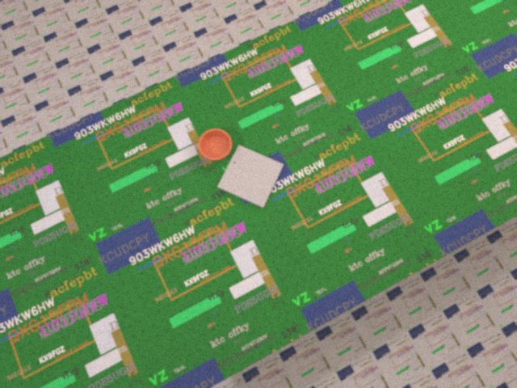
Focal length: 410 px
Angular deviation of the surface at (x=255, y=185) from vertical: 90 degrees
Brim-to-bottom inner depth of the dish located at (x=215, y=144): 2.4 centimetres
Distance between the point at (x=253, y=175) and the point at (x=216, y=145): 13.4 centimetres
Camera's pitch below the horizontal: 75 degrees
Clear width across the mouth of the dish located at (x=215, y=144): 7.9 centimetres
